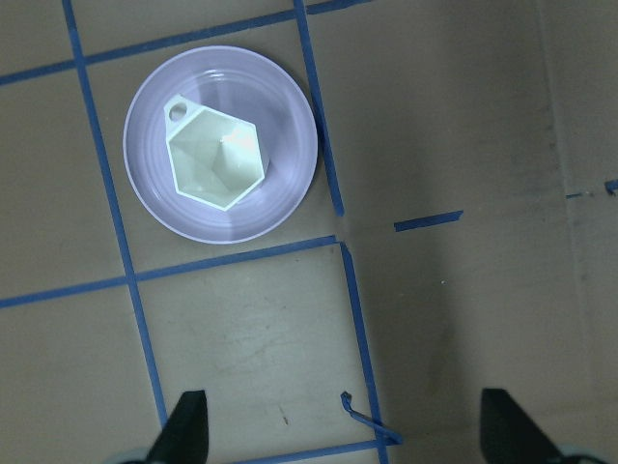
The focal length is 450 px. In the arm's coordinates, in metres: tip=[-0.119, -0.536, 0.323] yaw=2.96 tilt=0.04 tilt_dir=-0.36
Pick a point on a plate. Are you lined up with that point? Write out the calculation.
Plate: at (235, 81)
Where the gripper would land: (335, 256)
Gap right in the picture ~ -0.101 m
Gap up in the picture ~ 0.185 m
Picture right, in the arm's axes = (cos(yaw), sin(yaw)) = (cos(2.96), sin(2.96)) = (-0.984, 0.181)
Picture up, in the arm's axes = (-sin(yaw), cos(yaw)) = (-0.181, -0.984)
Move = gap right * picture right + gap up * picture up = -0.101 * (-0.984, 0.181) + 0.185 * (-0.181, -0.984) = (0.066, -0.200) m
Goal = tip + move = (-0.119, -0.536) + (0.066, -0.200) = (-0.053, -0.736) m
Distance to move = sqrt(0.066**2 + (-0.200)**2) = 0.211 m
Lined up (within 0.02 m)? 0.211 >= 0.02, so no
